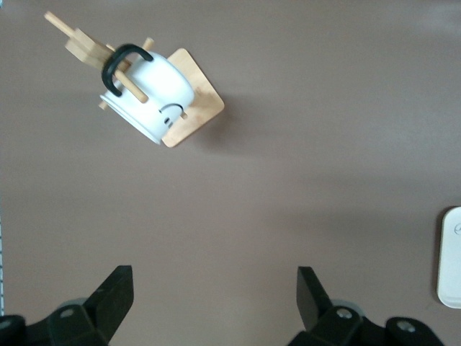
The handle at (128,48) lies roughly 277mm from the fingertips.
